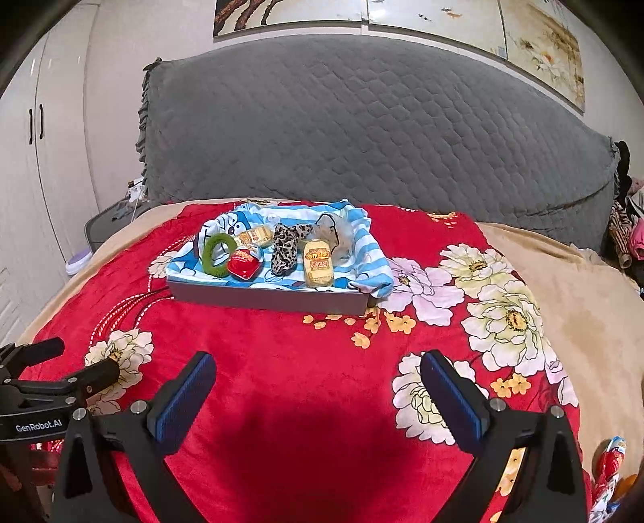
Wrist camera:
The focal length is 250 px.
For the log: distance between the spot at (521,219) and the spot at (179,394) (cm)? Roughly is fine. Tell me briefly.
Roughly 98 cm in a straight line.
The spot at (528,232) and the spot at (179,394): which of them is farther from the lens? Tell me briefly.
The spot at (528,232), I'd say.
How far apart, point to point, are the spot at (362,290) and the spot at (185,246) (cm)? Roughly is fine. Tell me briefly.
Estimated: 30 cm.
